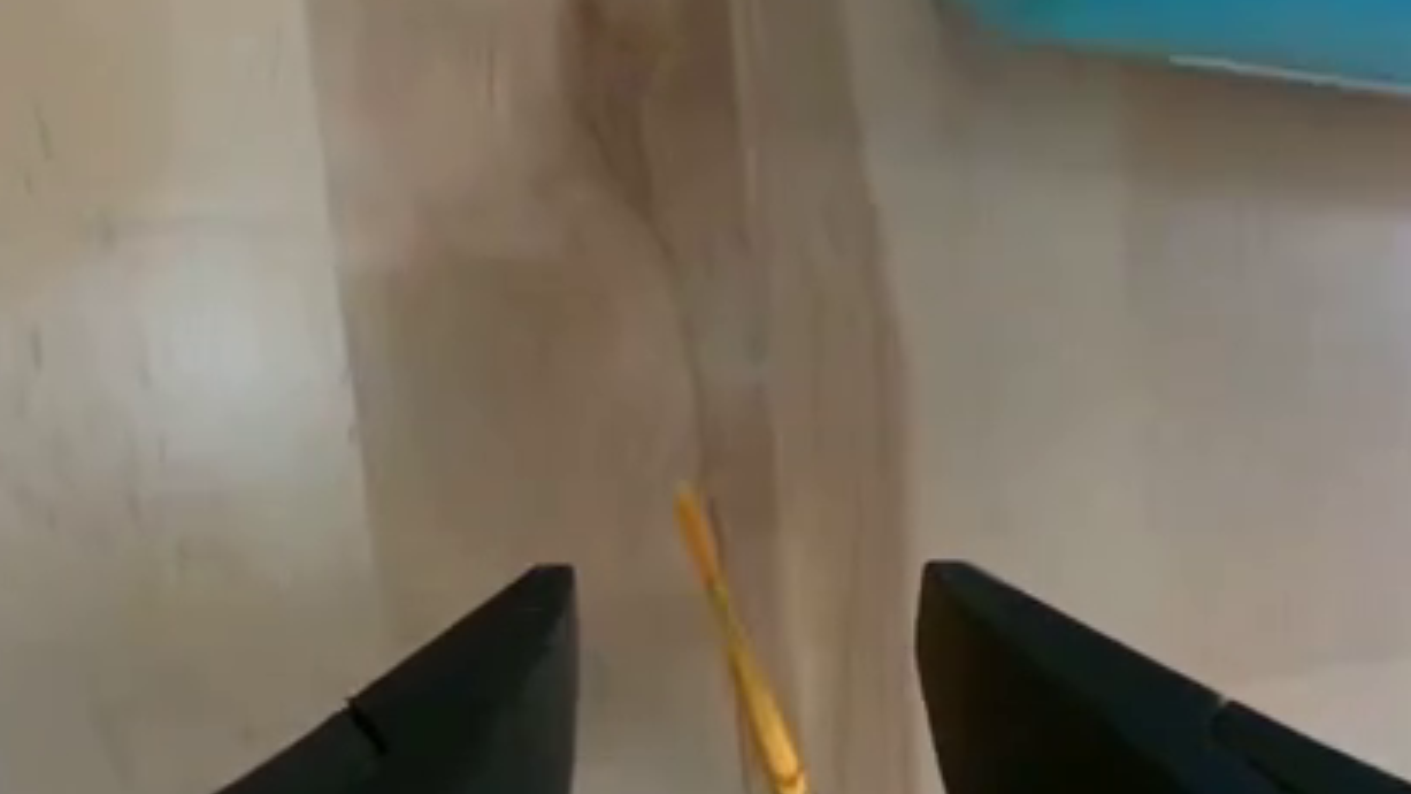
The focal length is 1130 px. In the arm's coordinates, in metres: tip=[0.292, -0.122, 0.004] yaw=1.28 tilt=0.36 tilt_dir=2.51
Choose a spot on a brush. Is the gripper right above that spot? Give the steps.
Brush: at (774, 747)
Spot straight below the gripper: (745, 595)
Error right in the picture ≈ 0.003 m
Error up in the picture ≈ -0.017 m
Picture right, in the arm's axes = (cos(yaw), sin(yaw)) = (cos(1.28), sin(1.28)) = (0.287, 0.958)
Picture up, in the arm's axes = (-sin(yaw), cos(yaw)) = (-0.958, 0.287)
Move = error right × picture right + error up × picture up = 0.003 × (0.287, 0.958) + (-0.017) × (-0.958, 0.287) = (0.017, -0.002) m
Target = tip + move = (0.292, -0.122) + (0.017, -0.002) = (0.309, -0.124) m
Distance to move = √(0.017² + (-0.002)²) = 0.017 m
Lined up (within 0.02 m)? 0.017 < 0.02, so yes
